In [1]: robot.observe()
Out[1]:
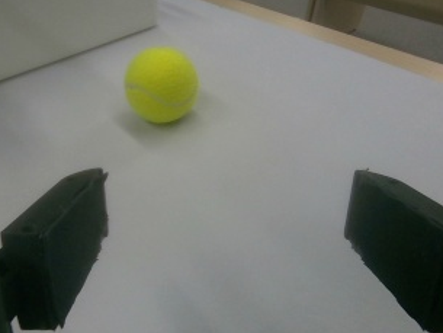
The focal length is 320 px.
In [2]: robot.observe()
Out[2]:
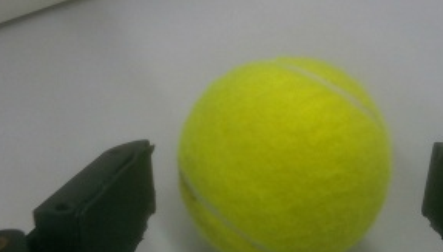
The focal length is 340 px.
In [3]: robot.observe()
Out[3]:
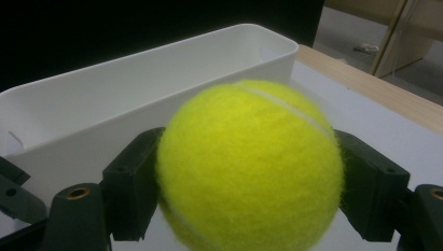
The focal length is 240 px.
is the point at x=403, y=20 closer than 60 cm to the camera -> No
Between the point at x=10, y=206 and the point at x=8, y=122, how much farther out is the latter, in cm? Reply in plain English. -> It's 11.6 cm farther away.
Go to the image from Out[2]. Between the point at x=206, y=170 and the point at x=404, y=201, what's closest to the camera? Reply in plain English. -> The point at x=206, y=170, it seems.
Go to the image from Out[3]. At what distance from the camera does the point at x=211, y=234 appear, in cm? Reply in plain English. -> Roughly 6.8 cm.
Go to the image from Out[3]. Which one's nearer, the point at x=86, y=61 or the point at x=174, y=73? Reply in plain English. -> That's the point at x=174, y=73.
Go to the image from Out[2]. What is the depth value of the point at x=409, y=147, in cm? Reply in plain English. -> 14.7 cm from the camera.
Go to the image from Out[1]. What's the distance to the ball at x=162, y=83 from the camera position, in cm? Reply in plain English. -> Roughly 25.8 cm from the viewpoint.
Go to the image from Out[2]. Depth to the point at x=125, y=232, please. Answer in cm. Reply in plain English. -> That's 7.7 cm.
